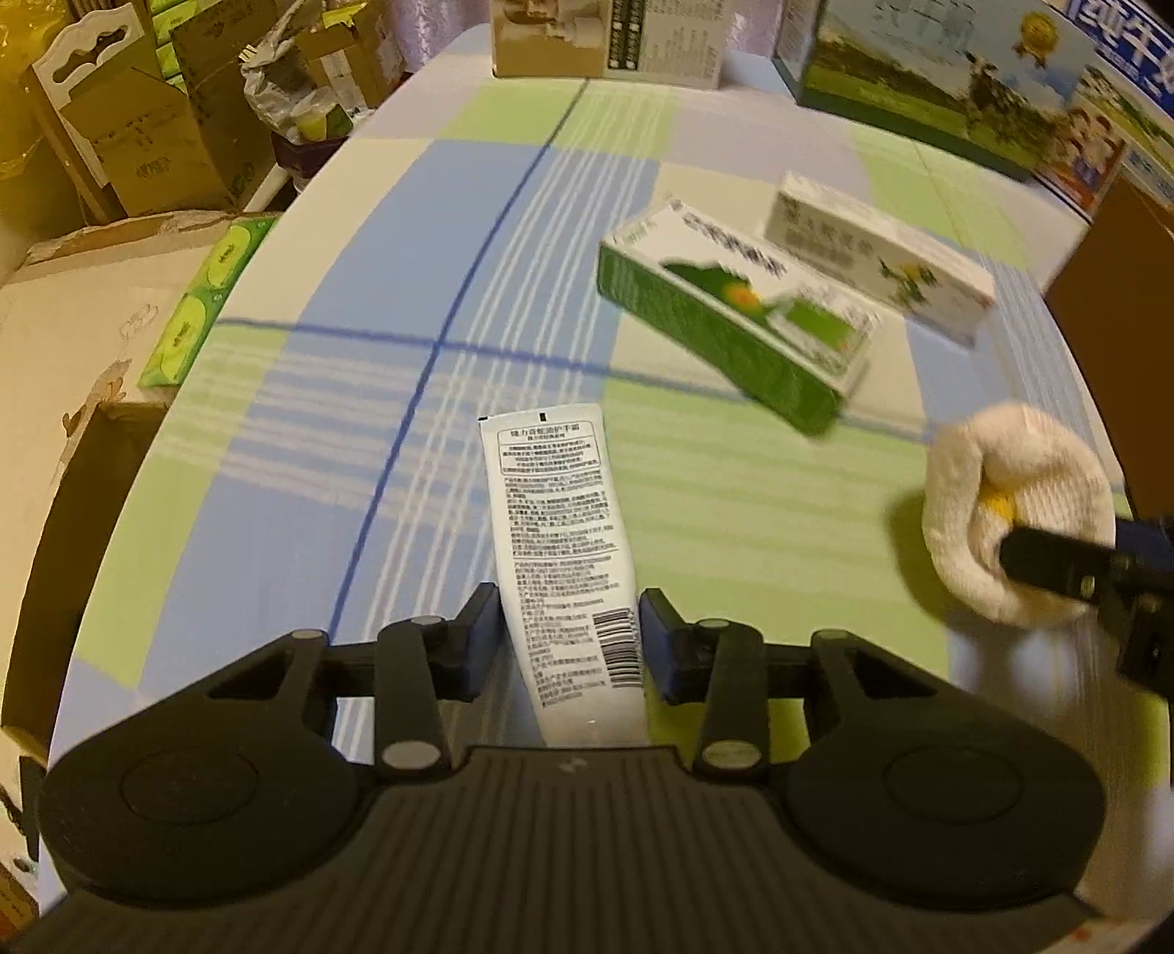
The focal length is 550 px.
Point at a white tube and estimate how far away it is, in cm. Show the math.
Location: (560, 544)
Edges: (499, 586), (633, 571)
Size in the image = √((633 − 499)² + (586 − 571)²) = 135 px
Physical size ≈ 3.9 cm
Depth = focal length × physical size / size in the image = 550 × 3.9 / 135 = 15.9 cm
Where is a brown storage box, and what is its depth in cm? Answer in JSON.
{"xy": [169, 150], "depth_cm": 60.8}
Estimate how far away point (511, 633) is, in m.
0.146
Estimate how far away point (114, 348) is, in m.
0.580
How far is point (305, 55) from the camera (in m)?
0.615
